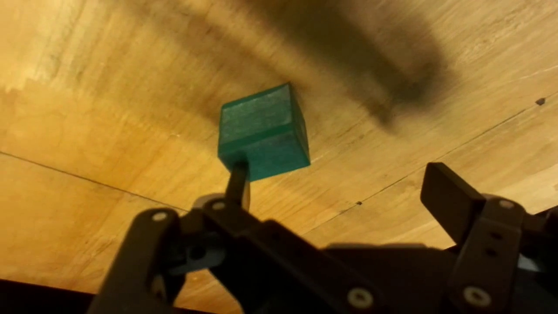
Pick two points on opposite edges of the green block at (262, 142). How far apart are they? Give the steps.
True span ≈ 4.3 cm
Endpoints: (249, 95), (272, 176)
Span in the image = √((272 - 249)² + (176 - 95)²) = 84 px
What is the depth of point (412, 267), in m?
0.087
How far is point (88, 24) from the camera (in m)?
0.137
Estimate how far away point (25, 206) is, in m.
0.226
